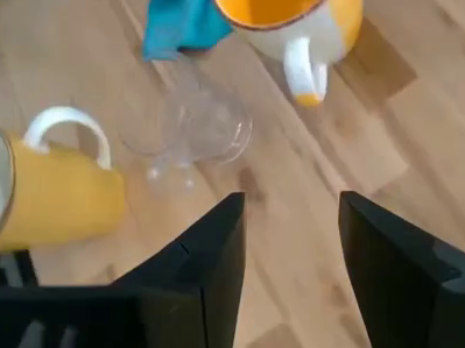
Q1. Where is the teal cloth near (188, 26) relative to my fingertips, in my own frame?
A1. Left 7.8 cm, up 3.4 cm and forward 26.1 cm.

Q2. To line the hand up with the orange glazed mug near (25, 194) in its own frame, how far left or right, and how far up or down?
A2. Left 17.3 cm and down 6.8 cm.

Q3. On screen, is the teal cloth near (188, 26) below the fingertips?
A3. No.

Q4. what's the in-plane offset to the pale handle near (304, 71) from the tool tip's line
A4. Right 1.4 cm and up 1.7 cm.

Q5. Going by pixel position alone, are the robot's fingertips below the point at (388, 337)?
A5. No.

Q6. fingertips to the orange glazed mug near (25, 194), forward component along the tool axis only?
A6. 13.1 cm.

